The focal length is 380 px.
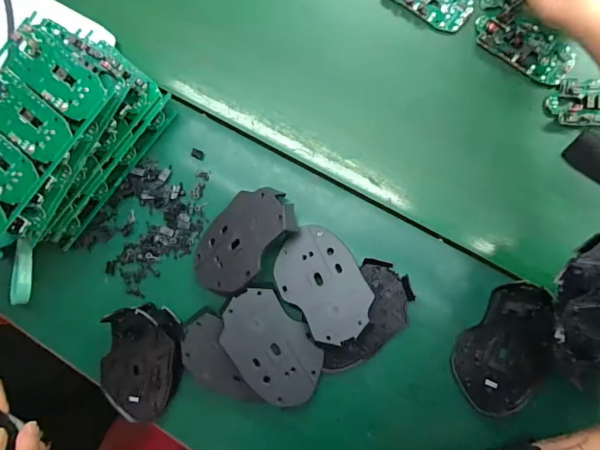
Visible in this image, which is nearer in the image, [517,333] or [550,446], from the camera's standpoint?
[550,446]

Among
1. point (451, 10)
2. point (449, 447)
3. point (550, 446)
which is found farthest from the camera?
point (451, 10)

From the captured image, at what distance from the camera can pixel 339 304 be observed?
344mm

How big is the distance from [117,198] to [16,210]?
0.292 feet

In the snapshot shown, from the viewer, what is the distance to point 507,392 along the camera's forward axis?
13.07 inches

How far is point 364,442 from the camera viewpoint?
342 millimetres

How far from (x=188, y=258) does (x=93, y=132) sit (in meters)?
0.150

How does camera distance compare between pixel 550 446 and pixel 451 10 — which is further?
pixel 451 10

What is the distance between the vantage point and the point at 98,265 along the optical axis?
40.5cm

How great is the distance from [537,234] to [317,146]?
0.229 meters

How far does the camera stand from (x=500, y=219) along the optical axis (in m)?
0.380

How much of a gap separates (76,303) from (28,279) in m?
0.053

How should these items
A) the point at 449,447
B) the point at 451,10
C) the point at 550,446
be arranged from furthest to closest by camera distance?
the point at 451,10 > the point at 449,447 > the point at 550,446

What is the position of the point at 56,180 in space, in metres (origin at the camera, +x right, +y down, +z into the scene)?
(-0.230, -0.042, 0.356)

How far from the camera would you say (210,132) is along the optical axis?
1.300 feet

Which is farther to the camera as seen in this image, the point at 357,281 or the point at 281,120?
the point at 281,120

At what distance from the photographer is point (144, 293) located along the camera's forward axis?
1.283ft

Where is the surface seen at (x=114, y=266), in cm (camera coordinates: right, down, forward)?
(-19.6, 4.4, 39.8)

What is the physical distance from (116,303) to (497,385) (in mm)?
379

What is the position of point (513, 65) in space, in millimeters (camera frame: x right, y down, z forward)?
(209, -156, 369)

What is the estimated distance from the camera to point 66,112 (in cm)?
33.8

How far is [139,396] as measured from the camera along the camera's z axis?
1.221ft

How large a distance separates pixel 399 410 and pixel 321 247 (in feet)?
0.539
